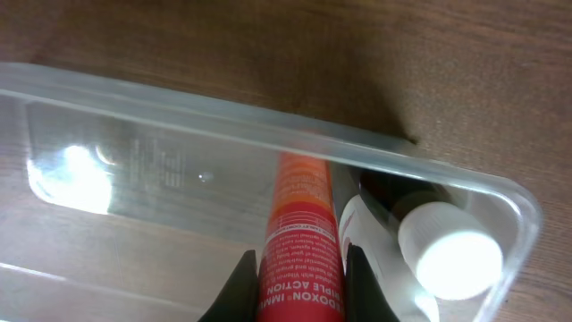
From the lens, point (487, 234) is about 9.6 cm away.
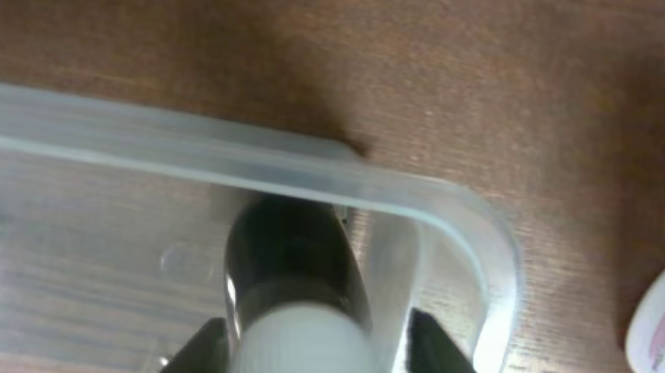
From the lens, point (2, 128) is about 16.4 cm away.
